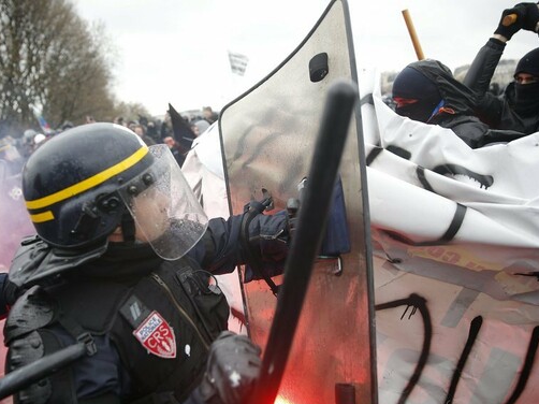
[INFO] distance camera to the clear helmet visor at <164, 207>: 113.2 centimetres
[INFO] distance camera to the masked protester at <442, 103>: 168.2 centimetres
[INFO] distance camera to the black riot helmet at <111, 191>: 104.7 centimetres
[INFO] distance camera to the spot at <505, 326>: 125.9 centimetres
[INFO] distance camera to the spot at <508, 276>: 123.6 centimetres
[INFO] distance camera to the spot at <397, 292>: 133.7 centimetres
